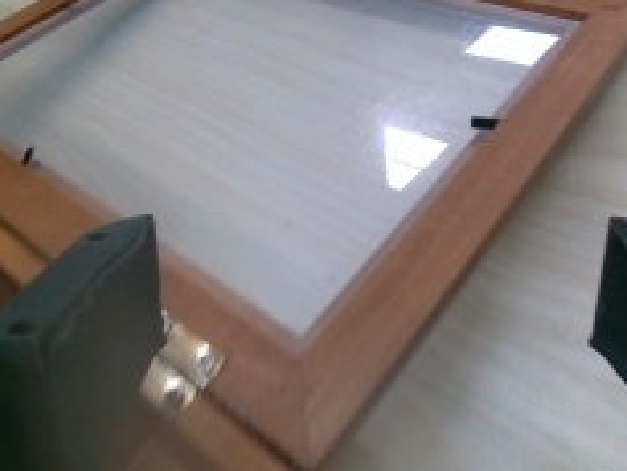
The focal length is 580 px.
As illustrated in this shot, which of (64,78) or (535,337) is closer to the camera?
(535,337)

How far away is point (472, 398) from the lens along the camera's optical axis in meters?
0.158

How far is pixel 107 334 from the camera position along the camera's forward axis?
0.079 metres

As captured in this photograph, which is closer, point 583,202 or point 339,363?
point 339,363

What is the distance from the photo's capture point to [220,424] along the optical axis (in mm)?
99

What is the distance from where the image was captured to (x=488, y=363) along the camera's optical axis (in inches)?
6.35

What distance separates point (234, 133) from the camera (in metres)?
0.240

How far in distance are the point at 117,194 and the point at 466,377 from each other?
0.157 m

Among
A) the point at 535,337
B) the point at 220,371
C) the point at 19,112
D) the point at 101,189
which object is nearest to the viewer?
the point at 220,371

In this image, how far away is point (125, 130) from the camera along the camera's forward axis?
26.0 cm

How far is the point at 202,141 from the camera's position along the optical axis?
243 mm

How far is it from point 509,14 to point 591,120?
0.218ft

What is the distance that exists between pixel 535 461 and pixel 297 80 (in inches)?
6.78

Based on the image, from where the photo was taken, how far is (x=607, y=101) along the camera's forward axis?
19.7cm

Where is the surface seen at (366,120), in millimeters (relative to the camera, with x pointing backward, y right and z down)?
(-223, 21, -45)

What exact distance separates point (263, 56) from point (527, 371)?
7.05 inches

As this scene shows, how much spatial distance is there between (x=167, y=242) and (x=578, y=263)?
0.142m

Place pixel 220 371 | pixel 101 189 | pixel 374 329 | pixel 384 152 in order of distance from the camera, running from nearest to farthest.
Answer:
pixel 220 371 → pixel 374 329 → pixel 384 152 → pixel 101 189

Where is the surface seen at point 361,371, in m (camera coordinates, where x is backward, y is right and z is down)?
(-0.119, 0.010, 0.028)

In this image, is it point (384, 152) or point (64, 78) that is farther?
point (64, 78)

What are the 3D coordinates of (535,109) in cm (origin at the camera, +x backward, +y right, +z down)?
(-18.7, 7.4, -4.2)

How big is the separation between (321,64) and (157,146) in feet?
0.261

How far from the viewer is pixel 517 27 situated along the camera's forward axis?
22.9cm
